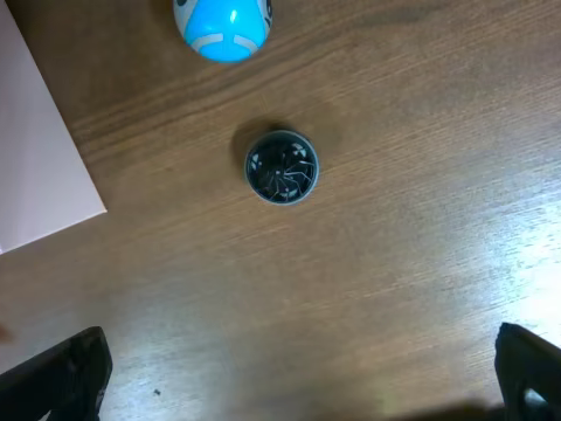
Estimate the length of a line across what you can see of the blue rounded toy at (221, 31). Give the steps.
Actual size ≈ 5.3 cm
Edges: (180, 31), (268, 31)
Apparent size = 268 - 180 = 88 px
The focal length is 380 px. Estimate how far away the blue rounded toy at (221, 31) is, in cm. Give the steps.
Distance = focal length · actual size / apparent size = 380 · 5.3 / 88 = 22.9 cm
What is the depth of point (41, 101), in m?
0.299
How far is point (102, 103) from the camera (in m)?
0.294
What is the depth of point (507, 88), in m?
0.257
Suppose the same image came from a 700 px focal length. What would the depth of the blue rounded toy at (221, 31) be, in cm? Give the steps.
Distance = focal length · actual size / apparent size = 700 · 5.3 / 88 = 42.2 cm
